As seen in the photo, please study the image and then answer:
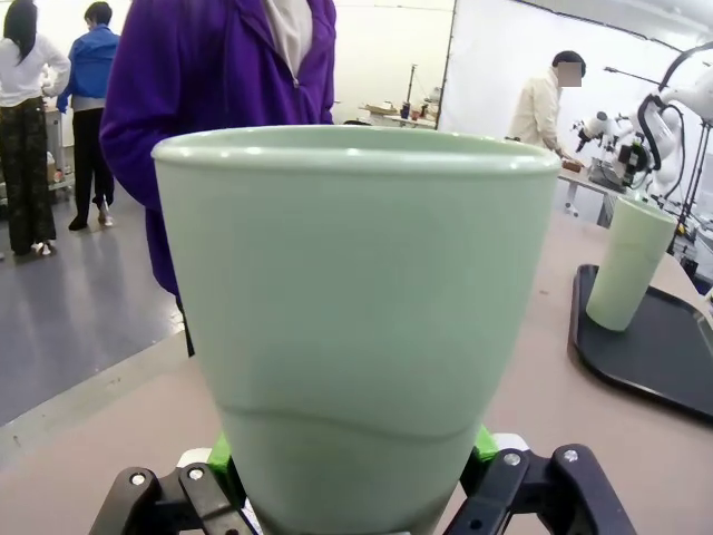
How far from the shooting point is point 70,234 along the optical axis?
2.460 meters

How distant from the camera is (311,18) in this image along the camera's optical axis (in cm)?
60.8

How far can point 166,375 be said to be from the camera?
0.921 feet

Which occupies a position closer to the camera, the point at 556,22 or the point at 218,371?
the point at 218,371

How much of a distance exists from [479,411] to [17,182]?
271.3 centimetres

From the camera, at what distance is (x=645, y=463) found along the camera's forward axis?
24.1 cm

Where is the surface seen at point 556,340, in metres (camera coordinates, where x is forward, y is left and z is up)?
(0.405, -0.229, -0.071)

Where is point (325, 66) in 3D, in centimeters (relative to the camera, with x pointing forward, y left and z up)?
(66.2, 4.3, 37.9)

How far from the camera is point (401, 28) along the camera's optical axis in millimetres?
3993

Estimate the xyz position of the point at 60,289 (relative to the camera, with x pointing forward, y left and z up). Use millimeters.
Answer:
(1839, 1598, -69)

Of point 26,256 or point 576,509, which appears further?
point 26,256

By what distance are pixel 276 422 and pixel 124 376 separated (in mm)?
1630

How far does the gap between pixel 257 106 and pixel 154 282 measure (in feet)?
5.979

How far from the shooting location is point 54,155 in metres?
2.855

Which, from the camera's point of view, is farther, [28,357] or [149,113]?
[28,357]

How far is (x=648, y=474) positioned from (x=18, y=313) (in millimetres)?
2341

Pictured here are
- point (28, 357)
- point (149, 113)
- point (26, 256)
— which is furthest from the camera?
point (26, 256)

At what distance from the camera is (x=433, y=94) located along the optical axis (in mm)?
4006

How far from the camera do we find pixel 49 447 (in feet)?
0.626

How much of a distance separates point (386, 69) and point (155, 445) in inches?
186.38

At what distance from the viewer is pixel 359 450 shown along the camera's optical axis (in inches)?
2.99

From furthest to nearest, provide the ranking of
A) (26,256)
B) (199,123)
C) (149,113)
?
(26,256) → (199,123) → (149,113)

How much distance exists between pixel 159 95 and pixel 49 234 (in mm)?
2296
